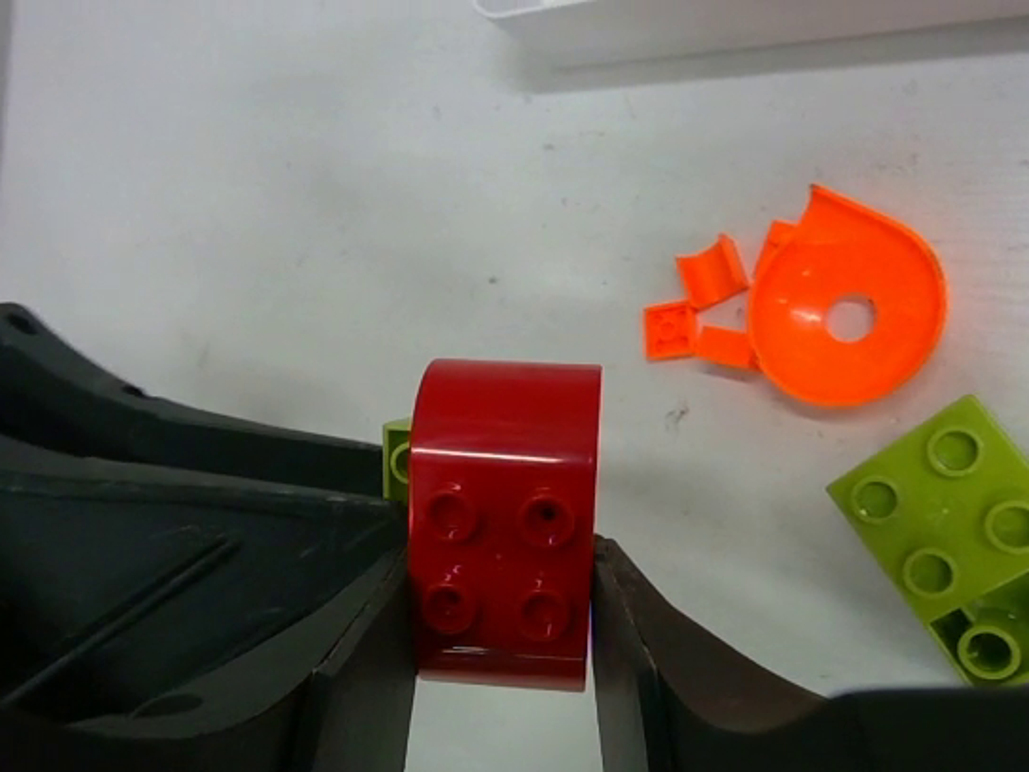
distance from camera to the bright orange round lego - 19cm.
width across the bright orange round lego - 5cm.
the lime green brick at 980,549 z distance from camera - 13cm.
